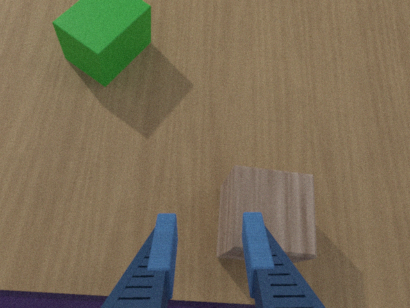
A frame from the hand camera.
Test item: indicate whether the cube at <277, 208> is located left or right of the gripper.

right

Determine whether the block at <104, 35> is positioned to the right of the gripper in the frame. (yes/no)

No

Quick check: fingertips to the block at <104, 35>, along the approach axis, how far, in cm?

8.1

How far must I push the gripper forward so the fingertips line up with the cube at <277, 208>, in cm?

1.6

